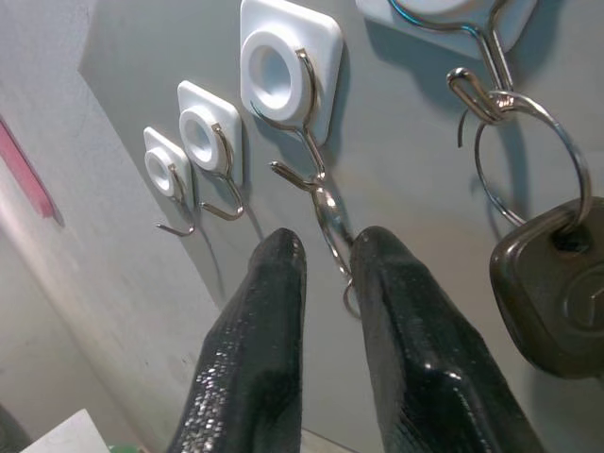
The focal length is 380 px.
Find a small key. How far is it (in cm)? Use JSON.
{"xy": [545, 271], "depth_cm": 7.6}
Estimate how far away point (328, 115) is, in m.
0.119
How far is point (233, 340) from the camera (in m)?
0.062
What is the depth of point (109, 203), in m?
0.368
